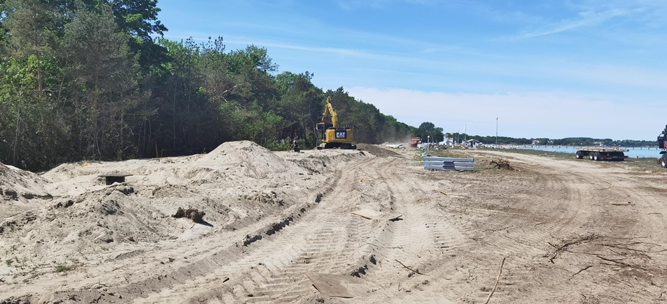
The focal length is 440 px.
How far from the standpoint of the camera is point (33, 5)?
2266 cm

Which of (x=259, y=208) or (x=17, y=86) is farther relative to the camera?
(x=17, y=86)

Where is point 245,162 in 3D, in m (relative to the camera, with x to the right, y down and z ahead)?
(-3.62, 0.44, 17.94)

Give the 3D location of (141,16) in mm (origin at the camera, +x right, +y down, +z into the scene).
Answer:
(-14771, -10393, 33656)

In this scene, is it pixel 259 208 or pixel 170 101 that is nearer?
pixel 259 208

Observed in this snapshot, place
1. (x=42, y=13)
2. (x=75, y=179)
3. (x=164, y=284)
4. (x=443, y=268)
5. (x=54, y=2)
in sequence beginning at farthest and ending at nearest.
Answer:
(x=54, y=2) > (x=42, y=13) > (x=75, y=179) > (x=443, y=268) > (x=164, y=284)

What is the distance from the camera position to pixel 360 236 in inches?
330

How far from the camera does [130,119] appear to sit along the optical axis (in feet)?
91.4

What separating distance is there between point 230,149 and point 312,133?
132ft

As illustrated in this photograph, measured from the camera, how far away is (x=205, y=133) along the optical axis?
117ft

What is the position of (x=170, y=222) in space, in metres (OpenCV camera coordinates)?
(-3.30, 1.42, 8.88)

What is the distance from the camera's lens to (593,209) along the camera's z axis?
12.7m

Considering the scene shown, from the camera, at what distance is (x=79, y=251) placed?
6719mm

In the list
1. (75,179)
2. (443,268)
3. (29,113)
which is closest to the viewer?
(443,268)

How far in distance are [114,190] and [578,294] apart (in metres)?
8.84

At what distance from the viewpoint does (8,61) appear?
23.0 metres

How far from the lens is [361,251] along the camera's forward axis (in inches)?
280

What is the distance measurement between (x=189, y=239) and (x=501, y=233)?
20.4 feet

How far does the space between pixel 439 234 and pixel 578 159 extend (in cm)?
3861

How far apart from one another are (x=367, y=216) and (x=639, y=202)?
9.65 meters

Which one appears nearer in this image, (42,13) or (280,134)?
(42,13)

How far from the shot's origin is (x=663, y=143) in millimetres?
33000

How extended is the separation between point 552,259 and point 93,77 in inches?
950
